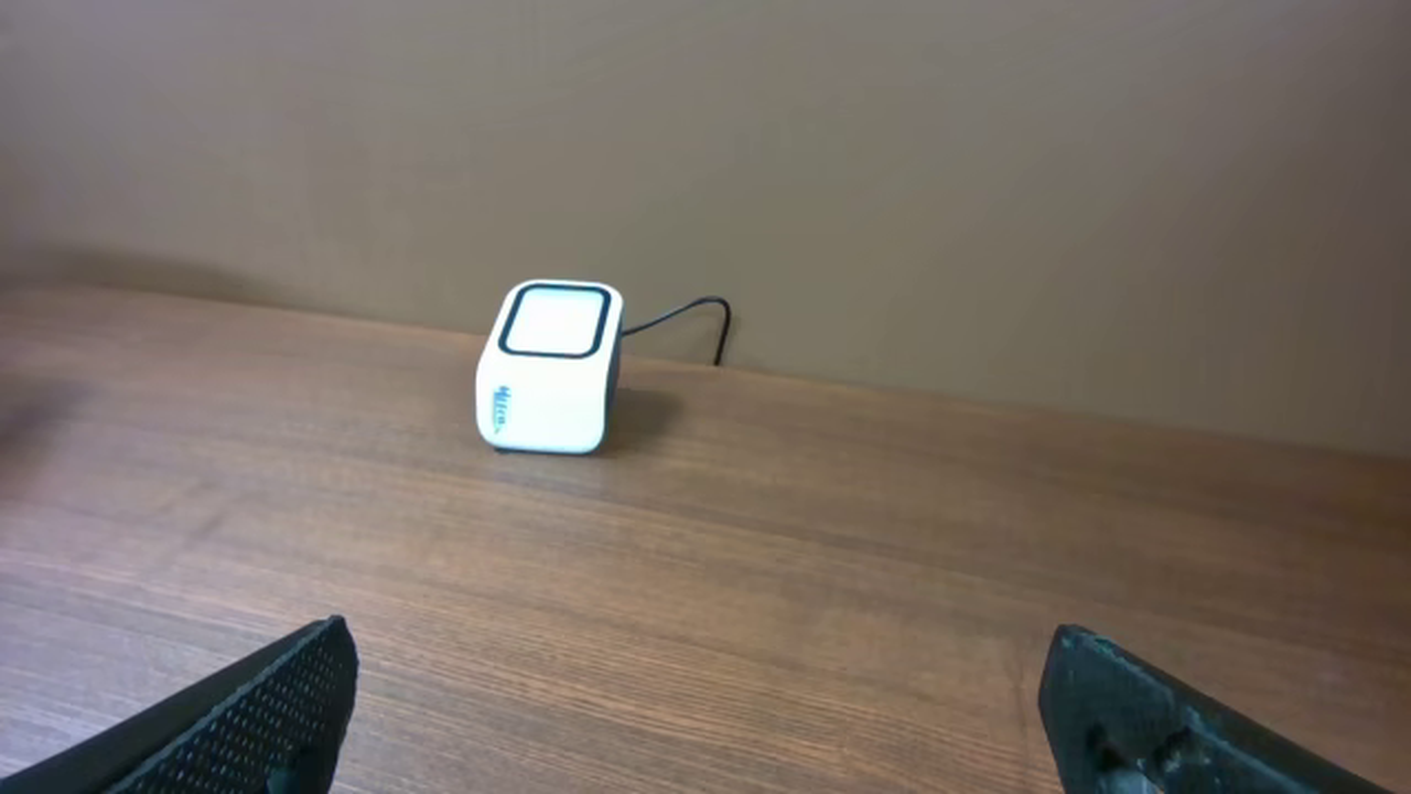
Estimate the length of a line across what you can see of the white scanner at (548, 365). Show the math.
Actual size ~ 9.2 cm
Endpoints: (482, 360), (616, 371)
Size in pixels = sqrt((616 - 482)**2 + (371 - 360)**2) = 134 px
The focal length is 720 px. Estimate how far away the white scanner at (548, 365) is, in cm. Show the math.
Distance from the camera = focal length * actual size / size in pixels = 720 * 9.2 / 134 = 49.4 cm
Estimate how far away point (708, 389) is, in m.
0.607
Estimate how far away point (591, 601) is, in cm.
36.9
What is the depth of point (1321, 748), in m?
0.309
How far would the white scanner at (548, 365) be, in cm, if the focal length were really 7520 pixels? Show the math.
Distance from the camera = focal length * actual size / size in pixels = 7520 * 9.2 / 134 = 516.3 cm
